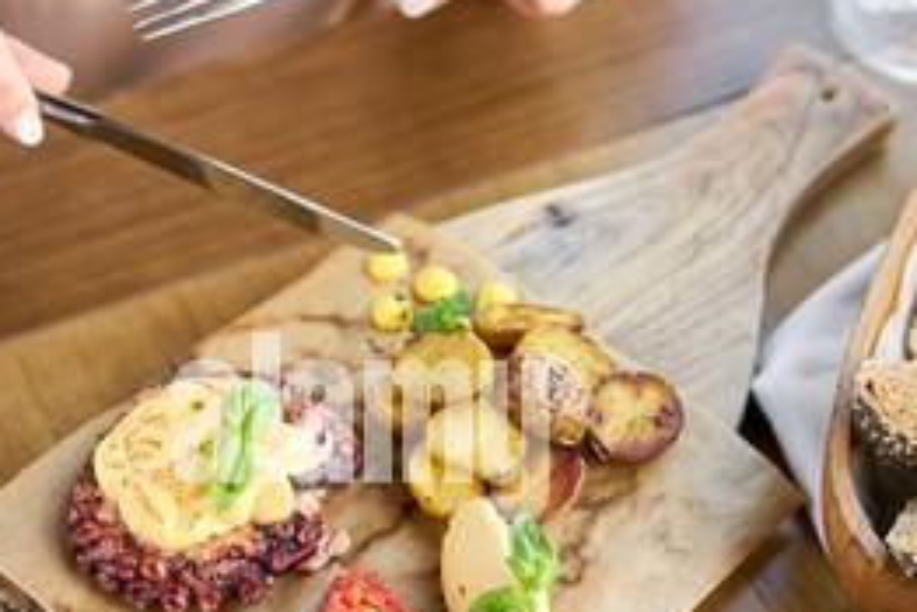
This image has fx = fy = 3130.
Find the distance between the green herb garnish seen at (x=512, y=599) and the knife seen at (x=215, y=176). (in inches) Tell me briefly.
Close to 9 inches.
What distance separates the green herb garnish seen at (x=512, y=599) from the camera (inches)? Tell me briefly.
Maybe 42 inches.
